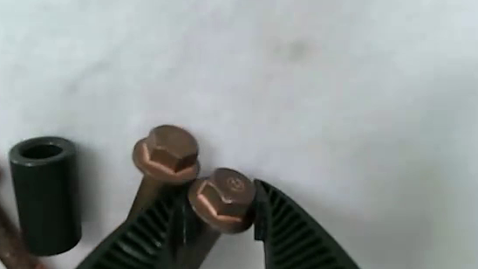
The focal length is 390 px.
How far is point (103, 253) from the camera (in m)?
0.095
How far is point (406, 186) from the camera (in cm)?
14.5
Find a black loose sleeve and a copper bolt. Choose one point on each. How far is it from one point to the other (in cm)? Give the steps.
Black loose sleeve: at (44, 196), depth ≈ 12.8 cm
Copper bolt: at (221, 206), depth ≈ 11.7 cm
Difference across the image ≈ 5.8 cm
Depth difference = 12.8 - 11.7 = 1.1 cm
Distance = √(difference across the image² + depth difference²) = √(5.8² + 1.1²) = 5.9 cm
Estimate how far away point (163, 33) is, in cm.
12.8
